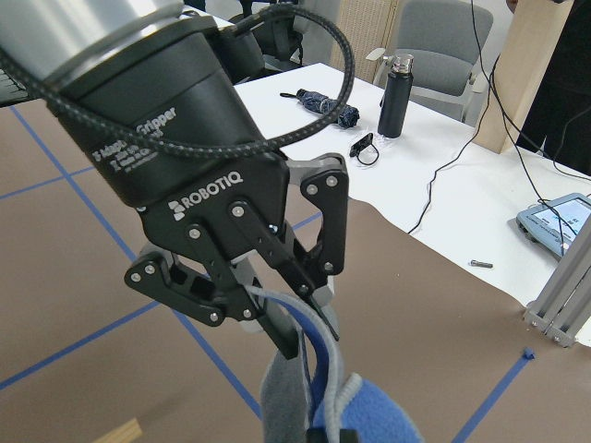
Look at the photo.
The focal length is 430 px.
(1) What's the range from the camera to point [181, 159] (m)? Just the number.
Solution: 0.198
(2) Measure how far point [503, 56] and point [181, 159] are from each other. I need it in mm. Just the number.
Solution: 1149
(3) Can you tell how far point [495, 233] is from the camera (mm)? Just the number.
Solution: 947
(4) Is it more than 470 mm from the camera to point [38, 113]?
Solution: yes
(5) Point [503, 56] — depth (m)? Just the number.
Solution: 1.102
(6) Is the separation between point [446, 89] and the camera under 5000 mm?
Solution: yes
